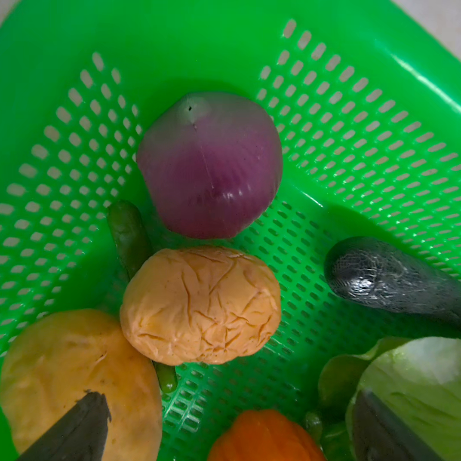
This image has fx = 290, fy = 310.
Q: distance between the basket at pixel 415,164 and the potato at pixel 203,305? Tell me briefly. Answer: About 12.0 centimetres.
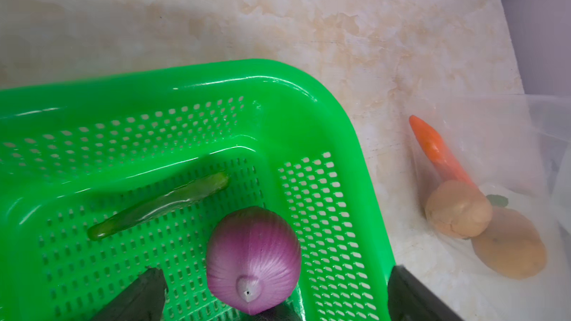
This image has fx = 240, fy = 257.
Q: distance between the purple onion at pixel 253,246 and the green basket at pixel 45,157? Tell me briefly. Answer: About 13.1 centimetres.
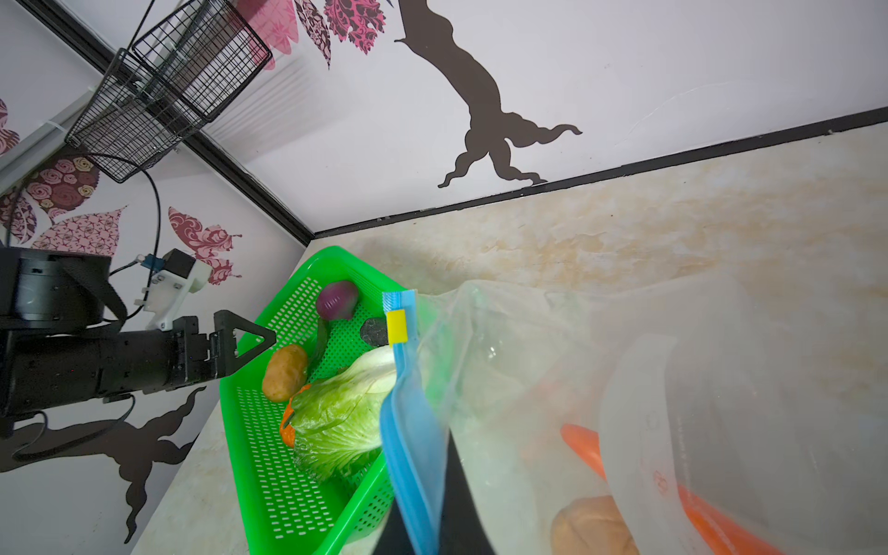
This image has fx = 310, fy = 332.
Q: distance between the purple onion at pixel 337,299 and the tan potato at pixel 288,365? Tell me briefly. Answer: About 11.9 centimetres.
